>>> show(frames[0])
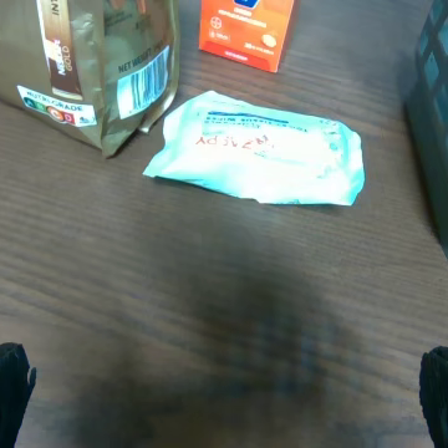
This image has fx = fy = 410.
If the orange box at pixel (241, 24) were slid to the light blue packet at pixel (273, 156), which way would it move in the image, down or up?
down

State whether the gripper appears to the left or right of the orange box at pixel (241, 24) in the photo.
left

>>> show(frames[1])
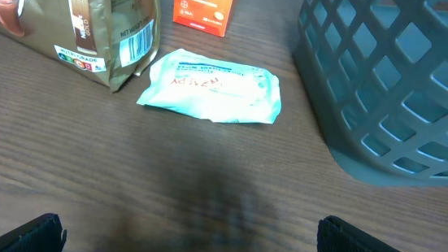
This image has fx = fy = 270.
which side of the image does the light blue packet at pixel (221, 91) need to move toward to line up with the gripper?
left

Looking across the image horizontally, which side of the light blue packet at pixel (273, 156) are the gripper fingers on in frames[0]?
left

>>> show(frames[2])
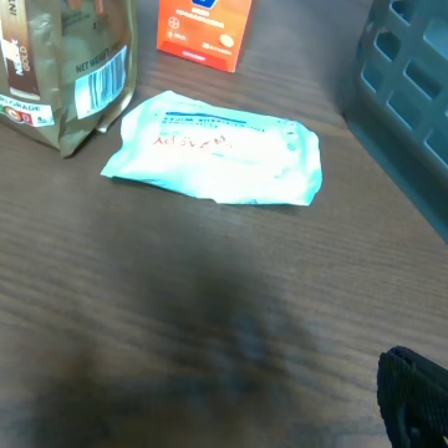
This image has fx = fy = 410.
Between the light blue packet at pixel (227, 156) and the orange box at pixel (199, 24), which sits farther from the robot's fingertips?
orange box

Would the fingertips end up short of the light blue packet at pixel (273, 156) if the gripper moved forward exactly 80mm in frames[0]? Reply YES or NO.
YES

